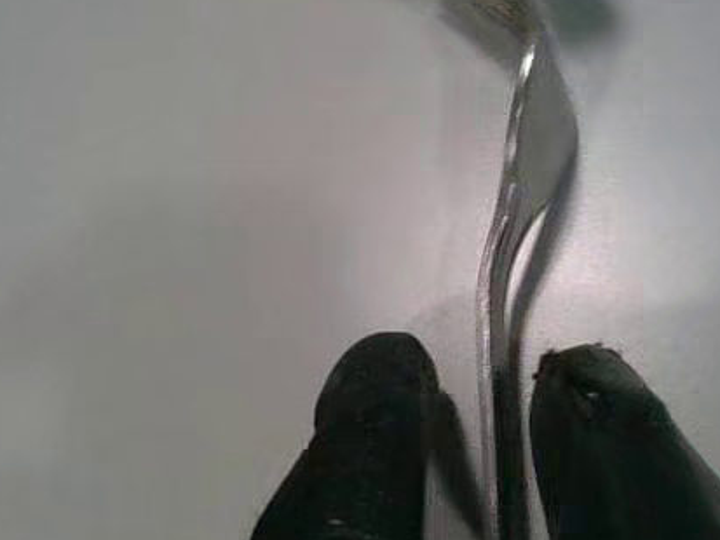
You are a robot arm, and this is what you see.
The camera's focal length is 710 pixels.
The segment joining pixel 588,100 and the fork seen at 522,189 has a length of 19 millimeters.
The vector from pixel 673,94 to pixel 366,519 has a length of 85 millimeters.
The fork seen at 522,189 is at a depth of 112 millimeters.
The z-distance from the camera to pixel 673,94 is 111 millimeters.
Along the camera's viewing axis, pixel 433,27 is 128 millimeters out.
Of pixel 588,100 and pixel 593,446, the one in front from the camera's view is pixel 593,446.
Pixel 394,21 sits 132 millimeters from the camera.
